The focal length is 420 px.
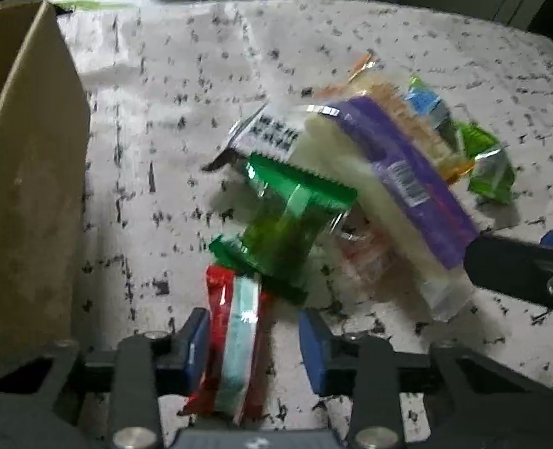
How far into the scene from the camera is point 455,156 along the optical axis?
0.773 ft

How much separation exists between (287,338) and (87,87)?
208mm

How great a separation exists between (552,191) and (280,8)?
27.4cm

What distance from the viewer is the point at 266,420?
172mm

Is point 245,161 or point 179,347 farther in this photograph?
point 245,161

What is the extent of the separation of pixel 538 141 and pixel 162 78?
30.2 centimetres

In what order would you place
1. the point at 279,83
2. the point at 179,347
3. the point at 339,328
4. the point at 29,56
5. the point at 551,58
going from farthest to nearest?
the point at 551,58 → the point at 279,83 → the point at 339,328 → the point at 29,56 → the point at 179,347

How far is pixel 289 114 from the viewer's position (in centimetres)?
23.5

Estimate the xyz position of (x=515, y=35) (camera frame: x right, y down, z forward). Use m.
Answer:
(0.290, -0.224, 0.399)

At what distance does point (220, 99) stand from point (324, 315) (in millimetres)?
157

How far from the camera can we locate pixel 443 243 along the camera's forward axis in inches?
7.08

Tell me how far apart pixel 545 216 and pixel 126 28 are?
13.91 inches

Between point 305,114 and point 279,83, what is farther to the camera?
point 279,83

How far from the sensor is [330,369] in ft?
0.31

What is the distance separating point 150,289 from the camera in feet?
0.63

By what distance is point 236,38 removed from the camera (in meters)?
0.30

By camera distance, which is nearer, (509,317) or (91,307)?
(91,307)

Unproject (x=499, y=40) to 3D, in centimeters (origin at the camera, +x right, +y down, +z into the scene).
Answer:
(25.3, -20.4, 38.3)

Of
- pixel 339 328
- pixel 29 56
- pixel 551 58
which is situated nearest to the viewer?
pixel 29 56

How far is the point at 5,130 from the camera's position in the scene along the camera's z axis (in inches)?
4.35

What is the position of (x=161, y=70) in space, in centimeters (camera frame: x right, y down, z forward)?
(-8.0, -10.8, 26.9)

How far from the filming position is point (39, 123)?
0.449 feet

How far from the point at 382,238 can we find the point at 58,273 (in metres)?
0.15
